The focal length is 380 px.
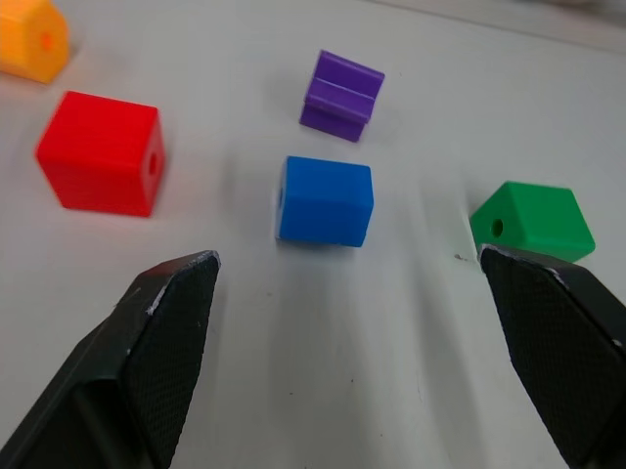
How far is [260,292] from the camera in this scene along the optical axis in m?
0.133

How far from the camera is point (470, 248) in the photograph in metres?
0.170

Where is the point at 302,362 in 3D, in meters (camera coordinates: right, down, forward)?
(-0.003, 0.042, 0.124)

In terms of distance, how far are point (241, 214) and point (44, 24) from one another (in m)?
0.107

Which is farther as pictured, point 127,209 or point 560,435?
point 127,209

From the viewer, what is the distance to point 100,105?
0.413 ft

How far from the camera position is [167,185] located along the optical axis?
14.7cm

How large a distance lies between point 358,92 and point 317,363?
0.390 feet

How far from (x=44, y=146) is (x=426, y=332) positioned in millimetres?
140

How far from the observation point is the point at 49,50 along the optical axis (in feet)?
0.505

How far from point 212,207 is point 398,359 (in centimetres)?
8.8

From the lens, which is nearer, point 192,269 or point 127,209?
point 192,269

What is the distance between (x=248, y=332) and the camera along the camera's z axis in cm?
12.4

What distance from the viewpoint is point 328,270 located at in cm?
14.5

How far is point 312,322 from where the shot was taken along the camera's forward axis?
13.2 cm

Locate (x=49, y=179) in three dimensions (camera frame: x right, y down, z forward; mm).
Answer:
(-83, -16, 119)

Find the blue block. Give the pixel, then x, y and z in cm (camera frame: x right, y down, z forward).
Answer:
[326,200], at (0.4, -1.0, 12.8)

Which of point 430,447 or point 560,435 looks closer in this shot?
point 560,435
